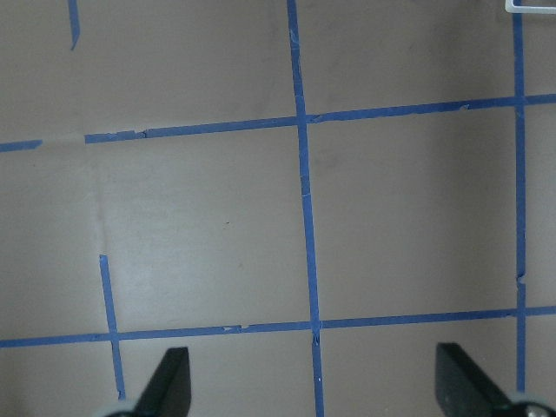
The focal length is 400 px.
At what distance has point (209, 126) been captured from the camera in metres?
0.461

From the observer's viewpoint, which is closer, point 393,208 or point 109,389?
point 393,208

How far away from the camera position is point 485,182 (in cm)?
45.4

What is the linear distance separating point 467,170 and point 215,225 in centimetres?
29.5

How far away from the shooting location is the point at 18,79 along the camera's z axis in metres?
0.466

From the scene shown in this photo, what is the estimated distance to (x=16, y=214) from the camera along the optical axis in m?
0.486

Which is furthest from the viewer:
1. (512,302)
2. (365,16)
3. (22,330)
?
(22,330)

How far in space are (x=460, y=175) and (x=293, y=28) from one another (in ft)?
0.813

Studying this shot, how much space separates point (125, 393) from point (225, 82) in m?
0.402

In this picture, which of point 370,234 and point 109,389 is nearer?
point 370,234

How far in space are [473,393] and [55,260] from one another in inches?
19.65

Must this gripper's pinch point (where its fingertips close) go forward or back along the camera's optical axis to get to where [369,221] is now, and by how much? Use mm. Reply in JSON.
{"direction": "forward", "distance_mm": 306}

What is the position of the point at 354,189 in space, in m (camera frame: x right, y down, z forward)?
(0.086, -0.021, 0.462)

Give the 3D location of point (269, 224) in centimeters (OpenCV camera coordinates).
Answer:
(-1.2, 1.9, 47.2)

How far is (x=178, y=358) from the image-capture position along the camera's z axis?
0.443 ft

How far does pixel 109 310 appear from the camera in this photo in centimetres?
49.5

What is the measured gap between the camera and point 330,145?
45.7 cm

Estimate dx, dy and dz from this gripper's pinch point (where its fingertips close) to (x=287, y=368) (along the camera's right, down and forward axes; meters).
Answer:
(-0.003, 0.138, 0.333)

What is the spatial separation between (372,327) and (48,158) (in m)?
0.432

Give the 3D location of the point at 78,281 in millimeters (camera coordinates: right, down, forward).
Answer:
(-245, 88, 492)

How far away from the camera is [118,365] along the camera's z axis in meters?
0.504

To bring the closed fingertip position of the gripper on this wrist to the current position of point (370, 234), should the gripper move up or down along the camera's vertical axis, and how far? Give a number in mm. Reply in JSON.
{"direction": "up", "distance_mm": 27}

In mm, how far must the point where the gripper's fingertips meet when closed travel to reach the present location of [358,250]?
321

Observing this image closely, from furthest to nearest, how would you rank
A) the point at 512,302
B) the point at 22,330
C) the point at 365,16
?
1. the point at 22,330
2. the point at 512,302
3. the point at 365,16

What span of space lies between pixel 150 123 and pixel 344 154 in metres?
0.224

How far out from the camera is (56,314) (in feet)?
1.638
